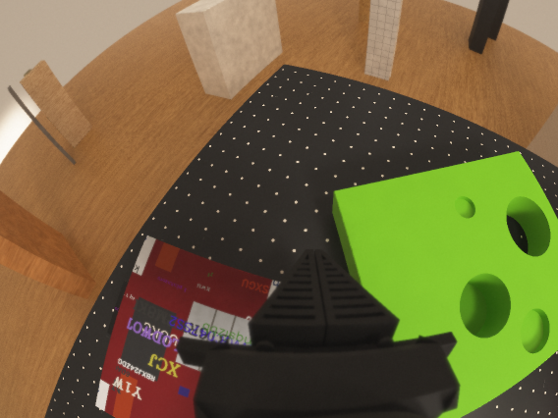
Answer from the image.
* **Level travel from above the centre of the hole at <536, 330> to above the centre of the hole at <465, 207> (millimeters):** 101
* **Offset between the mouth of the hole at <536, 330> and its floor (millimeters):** 7
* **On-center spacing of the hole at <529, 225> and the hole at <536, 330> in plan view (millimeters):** 76
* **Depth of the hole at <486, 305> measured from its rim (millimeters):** 29
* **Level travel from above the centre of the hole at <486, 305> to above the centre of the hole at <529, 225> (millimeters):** 74
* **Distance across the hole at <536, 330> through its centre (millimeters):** 30
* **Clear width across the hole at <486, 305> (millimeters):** 40
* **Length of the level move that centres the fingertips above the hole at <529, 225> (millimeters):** 160
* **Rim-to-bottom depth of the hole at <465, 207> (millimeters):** 4
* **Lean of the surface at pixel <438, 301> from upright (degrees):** 90
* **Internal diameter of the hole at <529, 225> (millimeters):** 48
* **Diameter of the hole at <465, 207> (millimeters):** 17
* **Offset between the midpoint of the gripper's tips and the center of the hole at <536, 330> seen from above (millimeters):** 153
